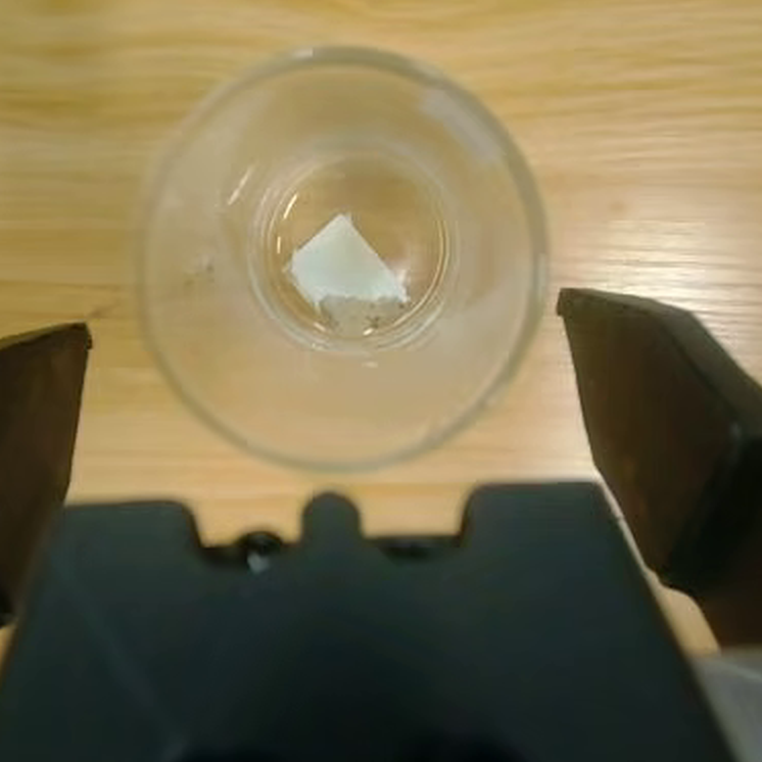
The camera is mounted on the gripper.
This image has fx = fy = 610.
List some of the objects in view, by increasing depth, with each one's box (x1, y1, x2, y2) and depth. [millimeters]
1. clear glass cup: [139, 47, 547, 470]; 187 mm
2. white paper piece: [290, 215, 409, 306]; 188 mm

